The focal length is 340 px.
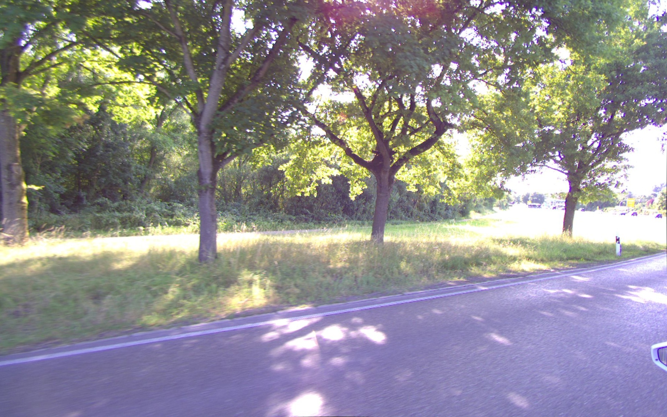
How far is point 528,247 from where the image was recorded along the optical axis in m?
14.2

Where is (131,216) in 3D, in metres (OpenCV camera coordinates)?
(-11.82, 0.31, 19.78)

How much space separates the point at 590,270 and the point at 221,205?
2476 centimetres

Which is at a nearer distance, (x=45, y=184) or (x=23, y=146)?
(x=23, y=146)

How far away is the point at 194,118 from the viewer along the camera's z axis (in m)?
8.01

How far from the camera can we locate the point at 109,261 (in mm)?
8028

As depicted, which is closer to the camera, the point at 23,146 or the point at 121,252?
the point at 121,252

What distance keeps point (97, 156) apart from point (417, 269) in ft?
67.0

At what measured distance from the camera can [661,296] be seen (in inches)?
251

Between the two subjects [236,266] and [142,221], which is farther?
[142,221]

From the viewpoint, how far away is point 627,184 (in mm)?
23085

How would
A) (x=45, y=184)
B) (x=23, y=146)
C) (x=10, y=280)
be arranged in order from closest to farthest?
1. (x=10, y=280)
2. (x=23, y=146)
3. (x=45, y=184)

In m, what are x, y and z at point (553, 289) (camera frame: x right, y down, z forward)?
(4.37, 1.52, 6.87)

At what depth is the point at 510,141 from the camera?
1515 centimetres

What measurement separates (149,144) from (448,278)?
88.5 feet

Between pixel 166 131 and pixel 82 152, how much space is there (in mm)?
8194

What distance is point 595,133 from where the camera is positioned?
1944 cm

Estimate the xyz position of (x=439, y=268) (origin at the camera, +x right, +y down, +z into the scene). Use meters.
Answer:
(2.75, 1.47, 9.11)

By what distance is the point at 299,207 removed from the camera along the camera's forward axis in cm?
3059

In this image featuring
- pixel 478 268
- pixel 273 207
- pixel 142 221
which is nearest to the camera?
pixel 478 268

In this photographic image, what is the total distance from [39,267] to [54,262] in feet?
1.31

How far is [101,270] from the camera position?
7014 mm

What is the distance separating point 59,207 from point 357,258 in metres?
19.0
